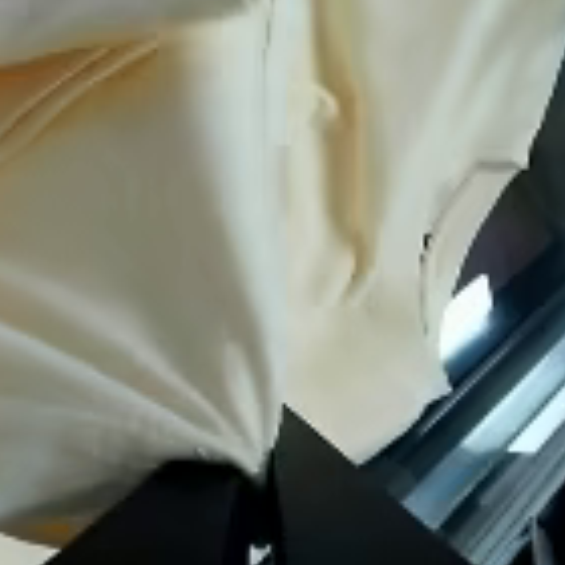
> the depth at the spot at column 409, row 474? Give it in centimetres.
Looks like 67.2 cm.
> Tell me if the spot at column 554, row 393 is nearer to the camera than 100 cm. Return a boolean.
True
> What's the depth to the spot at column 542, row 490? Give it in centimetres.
78.6 cm.
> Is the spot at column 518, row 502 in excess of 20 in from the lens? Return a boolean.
True
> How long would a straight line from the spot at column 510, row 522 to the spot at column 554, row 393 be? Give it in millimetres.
About 126 mm.
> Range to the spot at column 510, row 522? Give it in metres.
Its depth is about 0.757 m.
